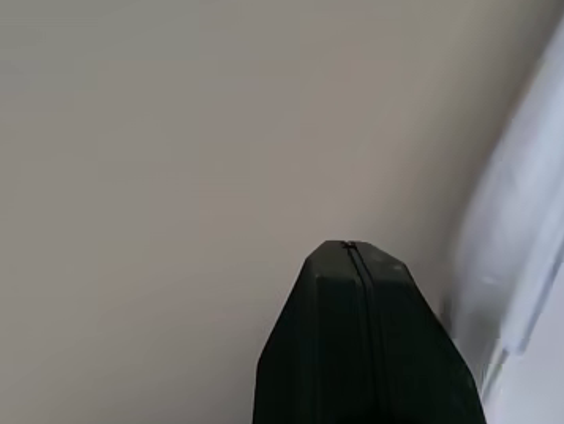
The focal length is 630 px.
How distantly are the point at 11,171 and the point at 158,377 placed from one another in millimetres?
102

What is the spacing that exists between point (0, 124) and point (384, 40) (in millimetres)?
152

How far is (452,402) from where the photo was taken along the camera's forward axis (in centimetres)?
7.3

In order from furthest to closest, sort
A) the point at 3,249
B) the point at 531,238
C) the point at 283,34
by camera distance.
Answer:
the point at 283,34 > the point at 3,249 > the point at 531,238

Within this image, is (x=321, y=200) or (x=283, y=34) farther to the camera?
(x=283, y=34)

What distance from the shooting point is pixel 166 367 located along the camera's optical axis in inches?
7.15

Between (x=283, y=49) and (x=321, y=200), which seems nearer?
(x=321, y=200)

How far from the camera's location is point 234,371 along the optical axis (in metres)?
0.18

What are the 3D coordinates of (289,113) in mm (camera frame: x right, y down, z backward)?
(3, -36, -230)

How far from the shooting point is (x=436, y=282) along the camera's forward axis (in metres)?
0.19

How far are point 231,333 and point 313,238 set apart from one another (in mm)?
40

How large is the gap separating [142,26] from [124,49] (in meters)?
0.01

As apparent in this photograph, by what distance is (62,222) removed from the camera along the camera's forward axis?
0.705 feet

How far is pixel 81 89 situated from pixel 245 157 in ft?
0.25

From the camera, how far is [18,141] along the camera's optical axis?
23.8cm

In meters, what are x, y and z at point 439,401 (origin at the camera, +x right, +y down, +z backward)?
(0.019, 0.022, -0.072)

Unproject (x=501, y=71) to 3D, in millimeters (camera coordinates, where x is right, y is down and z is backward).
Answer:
(81, -51, -229)

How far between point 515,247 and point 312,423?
0.12 metres

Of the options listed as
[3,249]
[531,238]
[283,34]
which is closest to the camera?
[531,238]

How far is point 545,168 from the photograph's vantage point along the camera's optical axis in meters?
0.18

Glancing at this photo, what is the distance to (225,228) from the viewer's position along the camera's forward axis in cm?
20.5

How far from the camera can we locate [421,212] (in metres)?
0.20

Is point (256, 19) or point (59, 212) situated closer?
point (59, 212)
